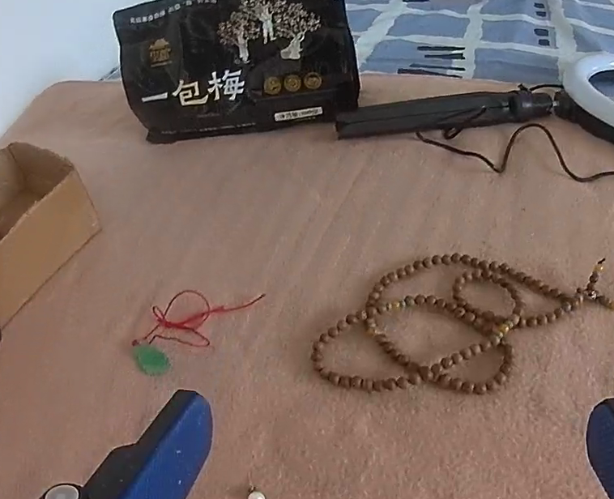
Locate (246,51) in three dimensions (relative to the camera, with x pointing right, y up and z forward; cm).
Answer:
(-6.3, 18.8, 45.1)

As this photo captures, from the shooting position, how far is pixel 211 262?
1.176 feet

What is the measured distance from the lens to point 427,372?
250 mm

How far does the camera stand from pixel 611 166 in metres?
0.37

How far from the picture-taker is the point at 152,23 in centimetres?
44.4

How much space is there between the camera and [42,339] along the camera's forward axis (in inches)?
13.03

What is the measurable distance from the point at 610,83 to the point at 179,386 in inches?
21.07

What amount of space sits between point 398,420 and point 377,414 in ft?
0.04

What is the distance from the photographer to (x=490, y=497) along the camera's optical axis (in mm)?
202

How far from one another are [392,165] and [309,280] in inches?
5.61

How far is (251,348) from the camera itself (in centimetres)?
29.6

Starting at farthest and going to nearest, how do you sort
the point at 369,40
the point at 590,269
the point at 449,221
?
the point at 369,40 → the point at 449,221 → the point at 590,269

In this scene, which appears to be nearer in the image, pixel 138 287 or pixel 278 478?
pixel 278 478

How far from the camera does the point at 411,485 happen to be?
21.6 cm

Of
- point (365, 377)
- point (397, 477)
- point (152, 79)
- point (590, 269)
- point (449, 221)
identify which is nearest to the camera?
point (397, 477)

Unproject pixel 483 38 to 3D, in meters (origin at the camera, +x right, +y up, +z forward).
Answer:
(0.253, 0.317, 0.660)

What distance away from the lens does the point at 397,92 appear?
1.628 ft

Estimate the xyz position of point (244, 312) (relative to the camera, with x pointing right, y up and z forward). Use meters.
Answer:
(-0.041, -0.040, 0.318)

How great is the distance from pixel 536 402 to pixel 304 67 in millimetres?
353

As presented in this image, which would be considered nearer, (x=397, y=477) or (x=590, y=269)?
(x=397, y=477)

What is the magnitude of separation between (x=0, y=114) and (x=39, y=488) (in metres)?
0.59

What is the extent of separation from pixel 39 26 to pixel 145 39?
0.36 m

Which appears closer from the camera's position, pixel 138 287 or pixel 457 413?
pixel 457 413
